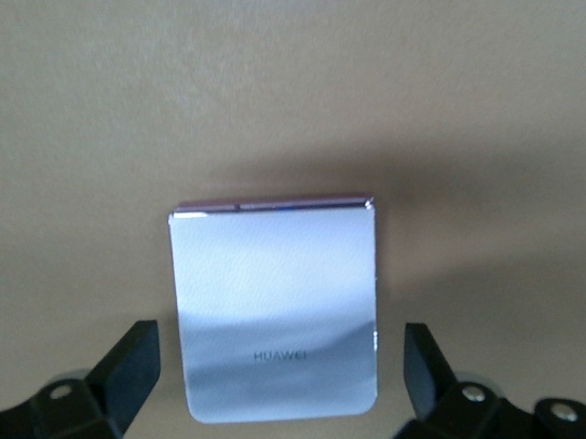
**How do I reposition the tool tip sideways and up or down so it's aimed at the phone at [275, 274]?
A) 3 mm left and 28 mm up B) 3 mm left and 28 mm down**
A

**What depth does the camera see the phone at?
A) 151 mm B) 60 mm C) 95 mm**
A

